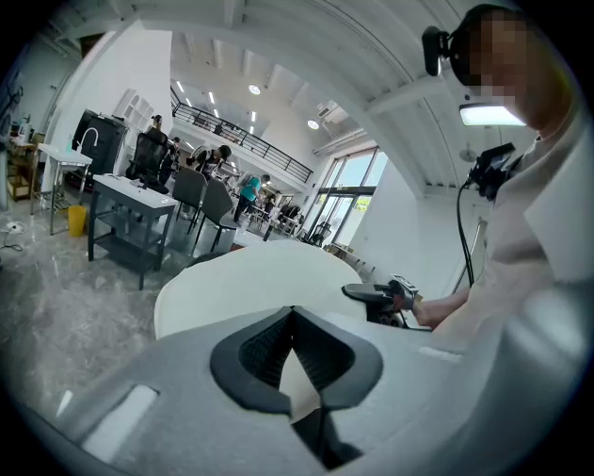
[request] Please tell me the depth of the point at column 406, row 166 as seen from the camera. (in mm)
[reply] The point at column 406, row 166 lies at roughly 1844mm from the camera.
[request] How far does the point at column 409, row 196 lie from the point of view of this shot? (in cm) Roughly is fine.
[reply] Measured from the camera, the point at column 409, row 196 is 249cm away.
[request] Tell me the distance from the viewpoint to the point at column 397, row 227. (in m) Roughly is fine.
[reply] The depth of the point at column 397, row 227 is 2.58m.
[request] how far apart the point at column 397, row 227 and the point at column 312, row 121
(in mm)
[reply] The point at column 397, row 227 and the point at column 312, row 121 sit about 5574mm from each other.
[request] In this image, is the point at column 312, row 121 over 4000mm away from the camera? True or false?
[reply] True.
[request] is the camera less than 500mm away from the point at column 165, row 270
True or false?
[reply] False.
